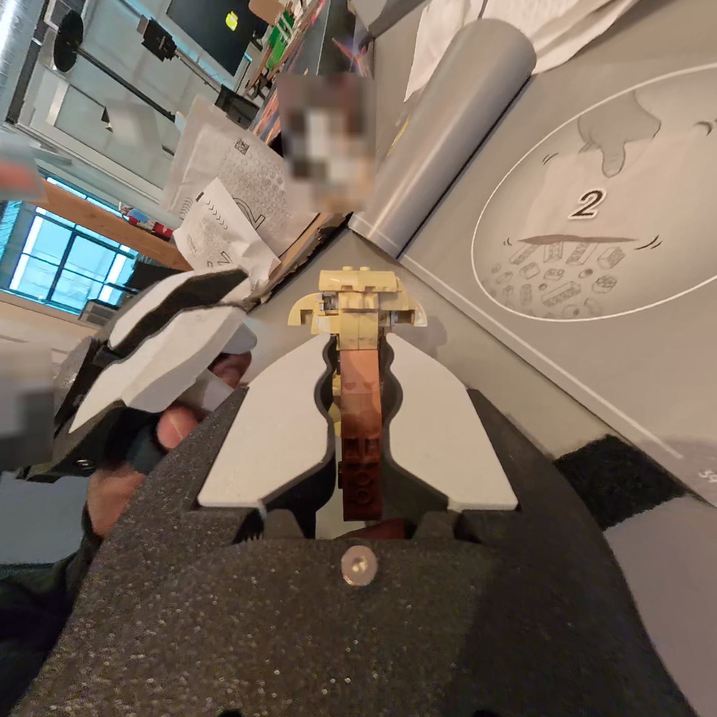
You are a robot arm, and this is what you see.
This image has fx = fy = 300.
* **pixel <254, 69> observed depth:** 417 cm
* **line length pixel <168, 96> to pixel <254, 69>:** 150 cm
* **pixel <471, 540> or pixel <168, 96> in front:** pixel <471, 540>
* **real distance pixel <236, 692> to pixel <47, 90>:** 679 cm
